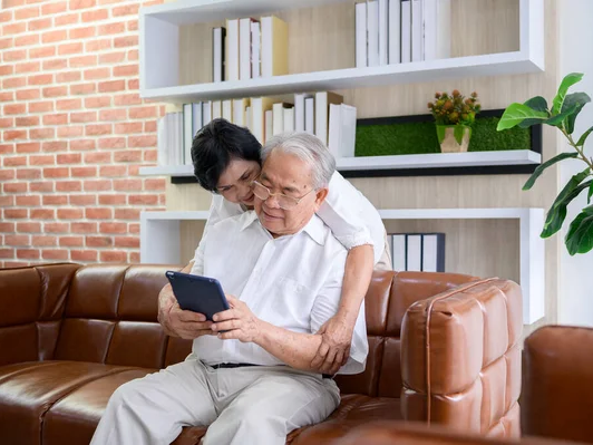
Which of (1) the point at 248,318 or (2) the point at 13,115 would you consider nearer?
(1) the point at 248,318

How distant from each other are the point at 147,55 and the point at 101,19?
0.93 meters

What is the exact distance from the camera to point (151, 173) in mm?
3695

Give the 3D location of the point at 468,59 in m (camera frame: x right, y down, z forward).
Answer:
(0.69, -0.65, 2.91)

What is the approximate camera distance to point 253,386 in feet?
6.45

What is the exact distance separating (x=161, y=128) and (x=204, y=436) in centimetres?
213

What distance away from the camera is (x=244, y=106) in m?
3.48

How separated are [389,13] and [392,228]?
96 cm

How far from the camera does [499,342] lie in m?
1.87

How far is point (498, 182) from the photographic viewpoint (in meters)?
3.12

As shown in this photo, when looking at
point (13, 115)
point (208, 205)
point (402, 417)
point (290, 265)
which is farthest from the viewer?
point (13, 115)

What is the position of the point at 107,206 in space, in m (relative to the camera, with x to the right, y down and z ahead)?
(-1.17, -0.10, 4.47)

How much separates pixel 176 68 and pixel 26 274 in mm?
1474

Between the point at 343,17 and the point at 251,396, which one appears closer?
the point at 251,396

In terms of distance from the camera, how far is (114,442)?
1.93 meters

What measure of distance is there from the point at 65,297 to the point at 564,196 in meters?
2.04

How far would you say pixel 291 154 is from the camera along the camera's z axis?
205 cm

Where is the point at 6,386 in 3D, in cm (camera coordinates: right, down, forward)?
(-101, 57, 251)

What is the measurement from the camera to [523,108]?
8.13 feet

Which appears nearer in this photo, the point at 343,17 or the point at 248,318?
the point at 248,318

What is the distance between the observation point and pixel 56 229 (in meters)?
4.64

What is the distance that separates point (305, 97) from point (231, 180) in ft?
4.05

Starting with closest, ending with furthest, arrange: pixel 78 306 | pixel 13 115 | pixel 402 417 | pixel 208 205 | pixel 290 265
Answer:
pixel 402 417 < pixel 290 265 < pixel 78 306 < pixel 208 205 < pixel 13 115
